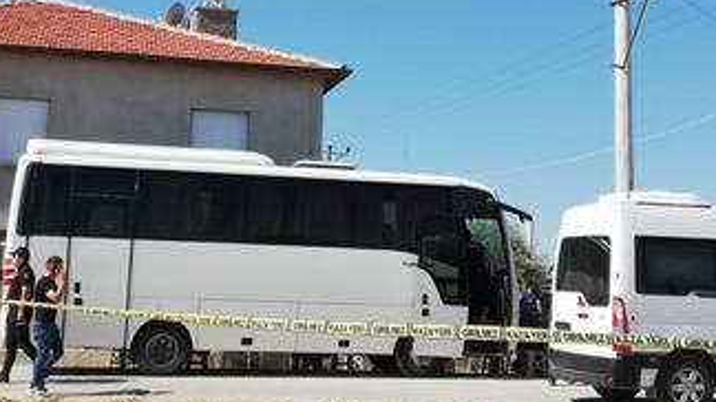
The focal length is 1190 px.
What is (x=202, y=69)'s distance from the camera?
87.9 ft

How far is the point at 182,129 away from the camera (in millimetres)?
26714

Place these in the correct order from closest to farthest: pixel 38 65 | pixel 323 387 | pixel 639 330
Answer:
pixel 639 330 → pixel 323 387 → pixel 38 65

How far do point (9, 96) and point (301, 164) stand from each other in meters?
9.60

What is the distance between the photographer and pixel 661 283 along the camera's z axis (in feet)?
45.7

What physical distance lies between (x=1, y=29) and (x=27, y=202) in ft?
33.9

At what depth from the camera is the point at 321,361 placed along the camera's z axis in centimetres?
2021

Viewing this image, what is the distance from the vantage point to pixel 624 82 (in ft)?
90.1

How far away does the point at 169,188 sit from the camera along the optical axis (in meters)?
18.1

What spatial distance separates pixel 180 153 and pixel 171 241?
1397 mm

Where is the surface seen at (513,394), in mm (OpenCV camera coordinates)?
(2101, 2595, 16185)

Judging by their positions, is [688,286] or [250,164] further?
[250,164]

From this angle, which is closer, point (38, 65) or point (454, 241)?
point (454, 241)

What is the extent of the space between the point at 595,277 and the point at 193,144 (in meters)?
14.2

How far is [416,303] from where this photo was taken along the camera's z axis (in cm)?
1878

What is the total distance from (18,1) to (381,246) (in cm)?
1451

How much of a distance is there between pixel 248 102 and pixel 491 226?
953cm

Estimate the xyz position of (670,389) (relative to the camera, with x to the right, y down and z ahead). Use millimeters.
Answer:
(3615, 2178, 13831)

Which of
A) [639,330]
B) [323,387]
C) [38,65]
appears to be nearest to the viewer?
[639,330]

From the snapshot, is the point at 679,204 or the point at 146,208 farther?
the point at 146,208

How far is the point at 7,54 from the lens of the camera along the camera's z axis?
2592 cm

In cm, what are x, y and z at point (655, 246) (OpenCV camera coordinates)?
(349, 53, 1396)

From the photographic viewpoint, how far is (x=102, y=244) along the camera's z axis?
17.8 meters
